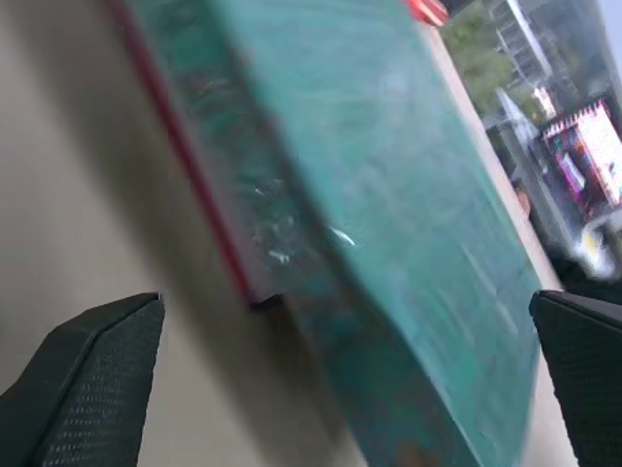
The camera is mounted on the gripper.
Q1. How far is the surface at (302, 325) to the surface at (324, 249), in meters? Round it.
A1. 0.02 meters

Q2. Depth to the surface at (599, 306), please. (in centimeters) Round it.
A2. 9 centimeters

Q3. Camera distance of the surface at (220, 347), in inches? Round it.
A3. 6 inches

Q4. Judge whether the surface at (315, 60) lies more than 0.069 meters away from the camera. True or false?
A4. True

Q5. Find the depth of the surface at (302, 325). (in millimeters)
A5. 146 millimeters

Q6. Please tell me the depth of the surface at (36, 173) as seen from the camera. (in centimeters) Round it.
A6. 13 centimeters

